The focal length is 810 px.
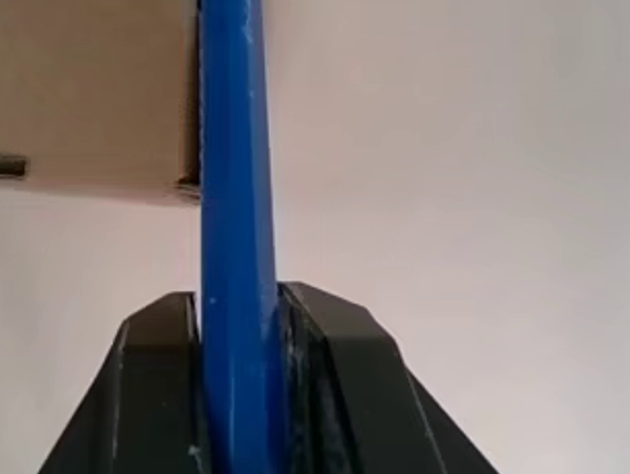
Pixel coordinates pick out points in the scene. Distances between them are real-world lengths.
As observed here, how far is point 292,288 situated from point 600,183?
0.132 m

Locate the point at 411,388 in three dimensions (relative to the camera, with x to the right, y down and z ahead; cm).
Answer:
(0.8, 1.3, 7.2)

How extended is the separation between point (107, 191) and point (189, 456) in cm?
8.5

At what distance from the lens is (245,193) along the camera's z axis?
8.0cm

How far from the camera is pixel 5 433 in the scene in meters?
0.214

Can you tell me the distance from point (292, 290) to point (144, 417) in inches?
1.02

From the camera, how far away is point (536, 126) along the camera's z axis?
0.200 metres

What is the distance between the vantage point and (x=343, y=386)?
2.76 inches

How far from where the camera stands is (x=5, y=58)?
14.5 cm

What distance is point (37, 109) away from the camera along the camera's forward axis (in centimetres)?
14.3

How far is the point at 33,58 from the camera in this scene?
14.4cm

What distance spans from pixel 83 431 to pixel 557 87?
0.161 metres

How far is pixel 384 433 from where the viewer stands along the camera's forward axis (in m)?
0.067

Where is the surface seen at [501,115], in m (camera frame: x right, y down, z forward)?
(0.043, -0.029, 0.200)

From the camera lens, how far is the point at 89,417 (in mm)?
67

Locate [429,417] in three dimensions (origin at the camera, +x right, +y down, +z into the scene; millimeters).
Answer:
(9, 15, 70)
